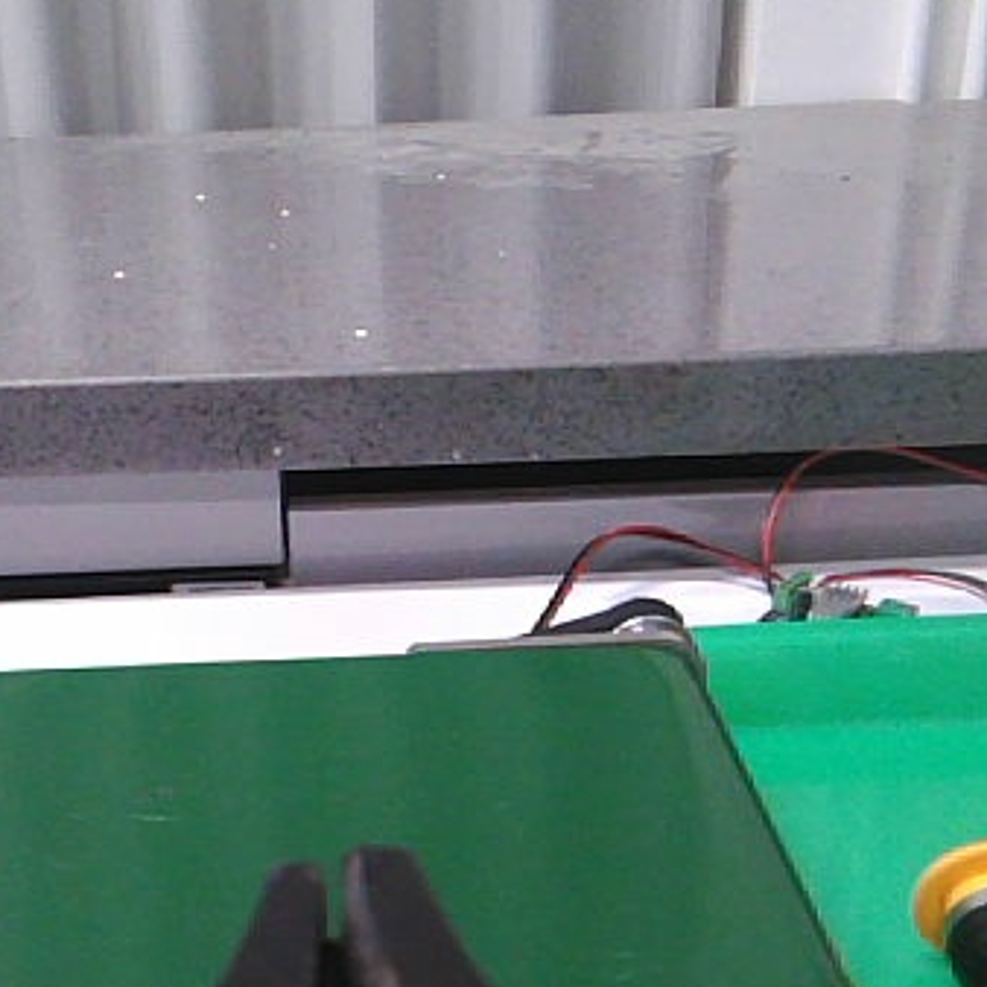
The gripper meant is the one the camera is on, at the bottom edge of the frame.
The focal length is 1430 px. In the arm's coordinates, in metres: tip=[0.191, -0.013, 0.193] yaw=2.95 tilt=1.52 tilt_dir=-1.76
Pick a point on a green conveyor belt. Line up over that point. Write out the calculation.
Green conveyor belt: at (77, 857)
Spot straight below the gripper: below the image
Gap right in the image ≈ -0.066 m
Gap up in the image ≈ 0.173 m
Image right, in the arm's axes = (cos(yaw), sin(yaw)) = (cos(2.95), sin(2.95)) = (-0.982, 0.190)
Image up, in the arm's axes = (-sin(yaw), cos(yaw)) = (-0.190, -0.982)
Move = gap right * image right + gap up * image up = -0.066 * (-0.982, 0.190) + 0.173 * (-0.190, -0.982) = (0.032, -0.182) m
New position = tip + move = (0.191, -0.013) + (0.032, -0.182) = (0.223, -0.195) m
Distance to move = sqrt(0.032^2 + (-0.182)^2) = 0.185 m
Lined up to begin with (within 0.02 m)? 0.185 >= 0.02, so no
